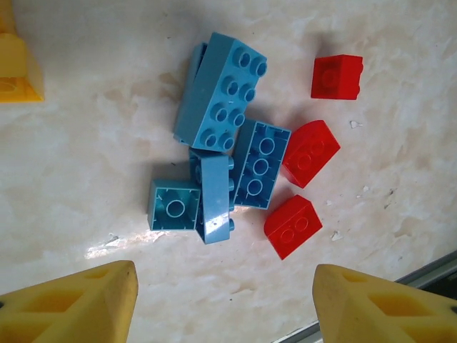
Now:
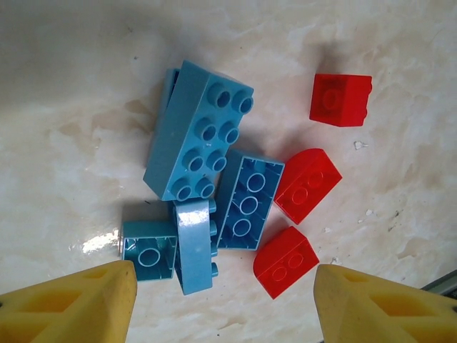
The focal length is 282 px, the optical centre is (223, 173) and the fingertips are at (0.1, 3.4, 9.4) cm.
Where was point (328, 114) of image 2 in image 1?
[327, 91]
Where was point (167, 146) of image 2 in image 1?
[198, 101]
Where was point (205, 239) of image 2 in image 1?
[225, 190]
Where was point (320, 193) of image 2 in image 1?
[321, 160]
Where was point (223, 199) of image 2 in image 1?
[238, 160]
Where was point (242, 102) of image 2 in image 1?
[258, 66]
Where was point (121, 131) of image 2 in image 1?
[154, 98]
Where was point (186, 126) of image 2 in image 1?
[215, 81]
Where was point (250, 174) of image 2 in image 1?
[262, 138]
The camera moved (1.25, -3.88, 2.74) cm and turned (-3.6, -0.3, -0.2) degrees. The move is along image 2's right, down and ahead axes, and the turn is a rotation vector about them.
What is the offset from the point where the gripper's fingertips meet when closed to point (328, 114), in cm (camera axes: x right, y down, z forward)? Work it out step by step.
In image 1: (327, 91)
Lens distortion: small
With the camera's turn undone = (327, 91) rotated by (3.6, 0.3, 0.2) degrees = (331, 72)
Shift in y = 72 - 114 = -42 px
Pixels from centre = 72 - 173 = -101 px
Depth = (focal length × move down - pixels from centre × move ahead) / shift = (282 × (-3.88) - (-101) × 2.74) / (-42) = (-1094.16 - (-276.74)) / (-42) = -817.42 / (-42) = 19.5 cm
Right of the camera = (x - centre x) × depth / focal length = (328 - 223) × 19.5 / 282 = 7.3 cm
Down from the camera = (y - centre y) × depth / focal length = (114 - 173) × 19.5 / 282 = -4.1 cm
Offset = (right, down, depth) - fingertips = (7.3, -4.1, 19.5) - (0.1, 3.4, 9.4) = (7.2, -7.5, 10.1) cm
Between the fingers? no
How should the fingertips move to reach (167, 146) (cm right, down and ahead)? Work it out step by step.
In image 1: (198, 101)
Lens distortion: small
With the camera's turn undone = (198, 101) rotated by (3.6, 0.3, 0.2) degrees = (199, 82)
Shift in y = 82 - 146 = -64 px
Pixels from centre = 82 - 173 = -91 px
Depth = (focal length × move down - pixels from centre × move ahead) / shift = (282 × (-3.88) - (-91) × 2.74) / (-64) = (-1094.16 - (-249.34)) / (-64) = -844.82 / (-64) = 13.2 cm
Right of the camera = (x - centre x) × depth / focal length = (167 - 223) × 13.2 / 282 = -2.6 cm
Down from the camera = (y - centre y) × depth / focal length = (146 - 173) × 13.2 / 282 = -1.3 cm
Offset = (right, down, depth) - fingertips = (-2.6, -1.3, 13.2) - (0.1, 3.4, 9.4) = (-2.7, -4.7, 3.8) cm
Between the fingers? no
